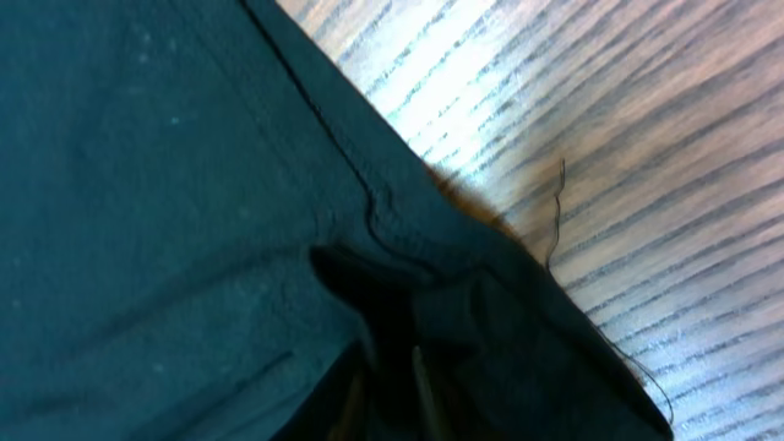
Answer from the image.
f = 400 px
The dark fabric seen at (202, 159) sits 0.09 m from the gripper's fingertips.
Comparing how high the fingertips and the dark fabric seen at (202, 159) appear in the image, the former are lower.
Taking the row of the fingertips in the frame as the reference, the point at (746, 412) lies below it.
